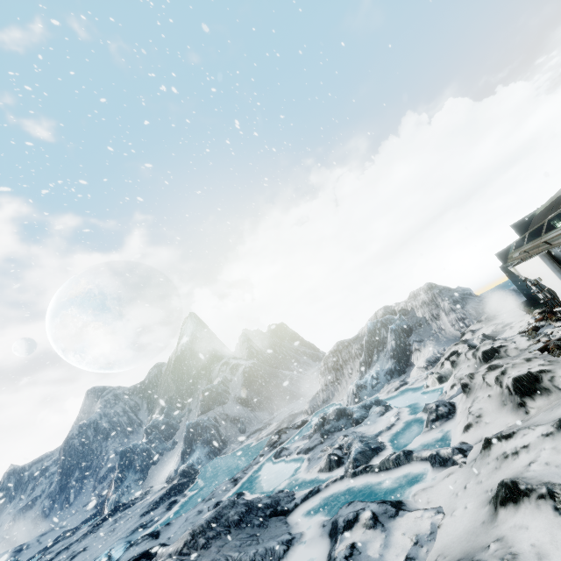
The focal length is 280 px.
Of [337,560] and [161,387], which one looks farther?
[161,387]

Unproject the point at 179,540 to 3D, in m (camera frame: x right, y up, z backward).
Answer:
(-3.67, -9.43, -10.18)

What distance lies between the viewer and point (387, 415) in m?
15.9

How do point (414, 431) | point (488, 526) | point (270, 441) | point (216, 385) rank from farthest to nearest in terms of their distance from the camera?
point (216, 385)
point (270, 441)
point (414, 431)
point (488, 526)

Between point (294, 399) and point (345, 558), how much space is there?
45.9 metres

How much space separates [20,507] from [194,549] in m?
106

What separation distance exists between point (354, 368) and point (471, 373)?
20238 mm

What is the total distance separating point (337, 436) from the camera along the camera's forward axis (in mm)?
16703

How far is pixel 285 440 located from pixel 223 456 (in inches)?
658

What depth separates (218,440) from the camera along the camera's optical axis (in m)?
41.8

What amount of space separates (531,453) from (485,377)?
5.66m

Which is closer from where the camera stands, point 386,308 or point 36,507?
point 386,308

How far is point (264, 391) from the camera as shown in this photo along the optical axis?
51.4 meters

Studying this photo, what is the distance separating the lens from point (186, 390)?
64.1 m

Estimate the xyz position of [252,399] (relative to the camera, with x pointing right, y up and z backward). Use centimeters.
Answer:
(-493, -2120, -5006)

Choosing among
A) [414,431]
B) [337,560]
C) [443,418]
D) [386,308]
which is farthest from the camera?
[386,308]

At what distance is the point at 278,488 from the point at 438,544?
1081 cm

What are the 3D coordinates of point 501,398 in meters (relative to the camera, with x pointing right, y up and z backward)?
(7.04, -3.75, -8.92)

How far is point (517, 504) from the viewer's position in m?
4.56

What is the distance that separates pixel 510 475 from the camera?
552 cm

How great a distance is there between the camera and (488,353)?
41.5 ft

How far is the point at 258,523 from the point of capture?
10.3 metres
